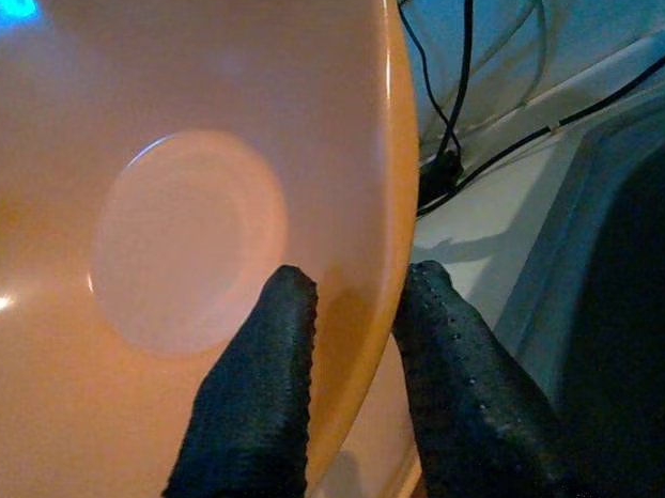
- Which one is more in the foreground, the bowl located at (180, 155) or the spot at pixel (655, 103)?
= bowl located at (180, 155)
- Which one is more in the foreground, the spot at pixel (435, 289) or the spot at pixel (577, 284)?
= spot at pixel (435, 289)
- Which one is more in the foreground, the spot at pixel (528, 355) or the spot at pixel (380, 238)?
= spot at pixel (380, 238)
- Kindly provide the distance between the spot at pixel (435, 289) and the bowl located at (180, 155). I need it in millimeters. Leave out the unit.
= 134
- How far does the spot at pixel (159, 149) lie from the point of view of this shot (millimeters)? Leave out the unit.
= 180
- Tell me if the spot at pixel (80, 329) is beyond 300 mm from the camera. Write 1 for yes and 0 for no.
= 0
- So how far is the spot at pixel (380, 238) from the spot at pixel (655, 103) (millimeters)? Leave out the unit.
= 359
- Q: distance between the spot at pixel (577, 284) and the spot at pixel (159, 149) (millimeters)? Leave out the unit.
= 214
